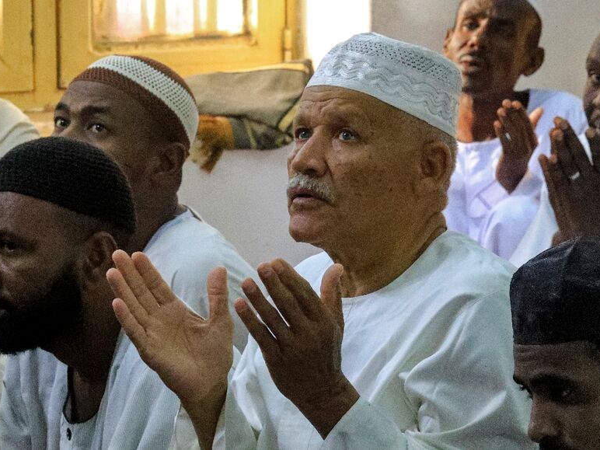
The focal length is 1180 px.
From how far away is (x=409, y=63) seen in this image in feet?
9.85

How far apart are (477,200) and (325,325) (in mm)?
2789

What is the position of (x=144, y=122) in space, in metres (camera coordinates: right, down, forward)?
(-0.55, -0.36, 4.18)

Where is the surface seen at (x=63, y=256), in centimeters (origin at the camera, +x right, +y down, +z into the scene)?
(-61, 8, 307)

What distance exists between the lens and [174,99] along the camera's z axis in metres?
4.26

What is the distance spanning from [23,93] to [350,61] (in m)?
3.50

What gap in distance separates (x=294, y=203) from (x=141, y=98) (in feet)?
4.71

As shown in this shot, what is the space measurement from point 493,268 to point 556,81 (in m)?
2.61

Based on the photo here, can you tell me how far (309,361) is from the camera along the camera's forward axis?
2291 mm

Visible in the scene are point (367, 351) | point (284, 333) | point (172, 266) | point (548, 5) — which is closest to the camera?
point (284, 333)

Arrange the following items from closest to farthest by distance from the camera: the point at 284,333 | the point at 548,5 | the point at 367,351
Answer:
the point at 284,333, the point at 367,351, the point at 548,5

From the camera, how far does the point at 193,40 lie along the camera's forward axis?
19.5 ft

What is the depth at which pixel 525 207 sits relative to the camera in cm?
469

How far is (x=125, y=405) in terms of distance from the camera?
300 centimetres

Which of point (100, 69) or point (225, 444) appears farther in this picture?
point (100, 69)

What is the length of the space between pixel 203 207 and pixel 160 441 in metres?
2.87

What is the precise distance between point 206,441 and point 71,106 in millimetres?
1867

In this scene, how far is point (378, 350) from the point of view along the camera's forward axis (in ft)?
8.80

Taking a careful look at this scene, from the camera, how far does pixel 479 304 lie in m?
2.59

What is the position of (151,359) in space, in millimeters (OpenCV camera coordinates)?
(-309, 281, 2477)

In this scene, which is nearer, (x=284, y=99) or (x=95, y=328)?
(x=95, y=328)

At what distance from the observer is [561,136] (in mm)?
3990

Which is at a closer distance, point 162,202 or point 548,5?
point 162,202
